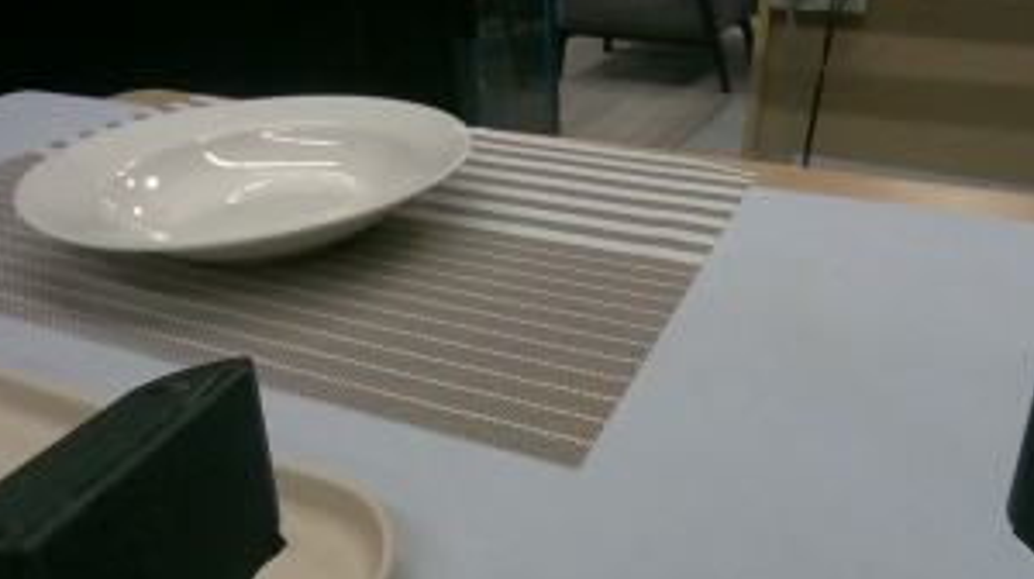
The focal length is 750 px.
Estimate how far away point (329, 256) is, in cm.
36.3
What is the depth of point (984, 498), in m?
0.224
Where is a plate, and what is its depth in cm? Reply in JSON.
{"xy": [253, 180], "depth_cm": 42.1}
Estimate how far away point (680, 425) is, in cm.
25.5
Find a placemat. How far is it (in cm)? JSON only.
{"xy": [470, 322], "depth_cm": 31.3}
